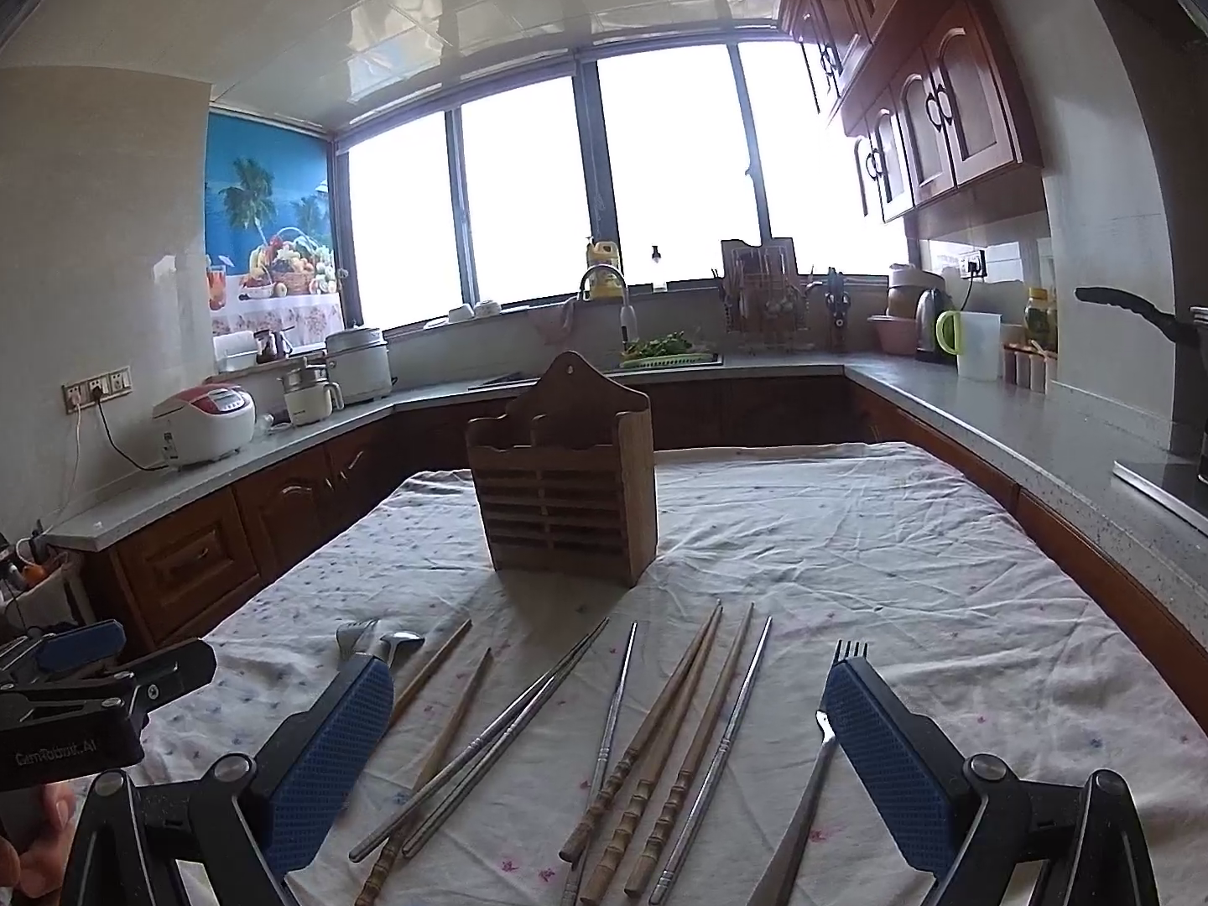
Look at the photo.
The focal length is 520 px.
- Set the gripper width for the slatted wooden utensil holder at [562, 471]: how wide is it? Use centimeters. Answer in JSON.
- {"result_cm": 15.7}
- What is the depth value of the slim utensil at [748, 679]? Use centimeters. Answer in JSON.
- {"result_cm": 28.8}
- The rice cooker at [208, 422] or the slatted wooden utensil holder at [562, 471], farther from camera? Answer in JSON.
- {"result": "rice cooker"}
